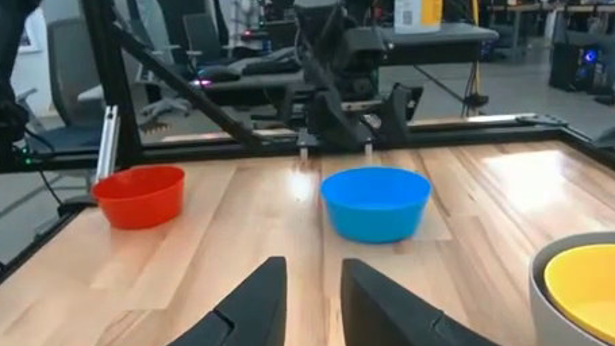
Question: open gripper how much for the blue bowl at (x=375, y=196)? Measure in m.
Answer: about 0.099 metres

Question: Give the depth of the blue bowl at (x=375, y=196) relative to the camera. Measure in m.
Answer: about 0.524 metres

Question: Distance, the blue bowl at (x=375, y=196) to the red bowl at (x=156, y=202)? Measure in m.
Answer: about 0.264 metres

